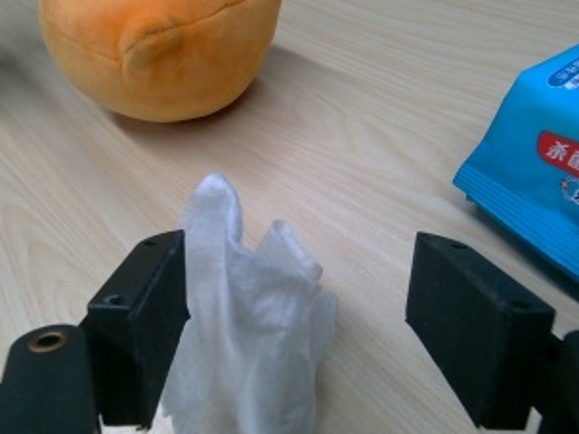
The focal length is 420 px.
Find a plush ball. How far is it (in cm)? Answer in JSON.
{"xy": [161, 56], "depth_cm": 20.6}
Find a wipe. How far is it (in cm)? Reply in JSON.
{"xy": [239, 402], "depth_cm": 12.5}
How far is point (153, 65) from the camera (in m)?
0.208
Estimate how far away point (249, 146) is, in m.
0.250
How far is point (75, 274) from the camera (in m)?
0.210
